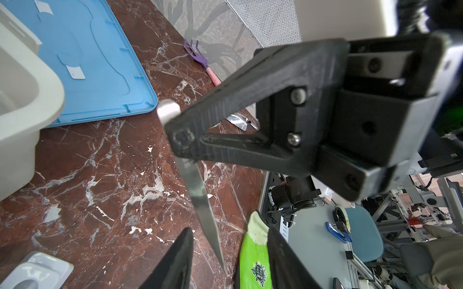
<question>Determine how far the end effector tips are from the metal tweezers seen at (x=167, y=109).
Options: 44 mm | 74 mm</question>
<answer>74 mm</answer>
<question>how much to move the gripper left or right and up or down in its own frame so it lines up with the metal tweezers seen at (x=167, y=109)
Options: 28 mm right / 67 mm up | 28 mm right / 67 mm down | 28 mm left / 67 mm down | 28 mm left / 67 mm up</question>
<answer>28 mm left / 67 mm up</answer>
